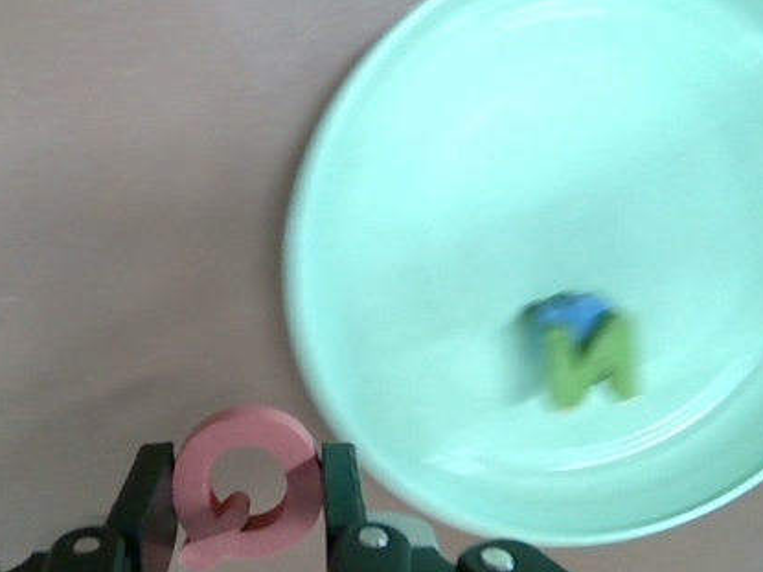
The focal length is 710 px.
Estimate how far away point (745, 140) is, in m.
0.237
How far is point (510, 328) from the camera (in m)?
0.248
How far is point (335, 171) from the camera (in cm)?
22.2
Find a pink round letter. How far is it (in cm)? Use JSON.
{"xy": [247, 429], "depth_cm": 14.9}
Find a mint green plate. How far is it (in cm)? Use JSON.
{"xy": [471, 109], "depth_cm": 23.2}
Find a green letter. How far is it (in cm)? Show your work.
Location: (592, 352)
Opposite edges: (549, 367), (633, 354)
Apparent size = √((633 − 549)² + (367 − 354)²) = 85 px
Real size ≈ 2.7 cm
Distance from the camera = focal length × real size / apparent size = 710 × 2.7 / 85 = 22.6 cm
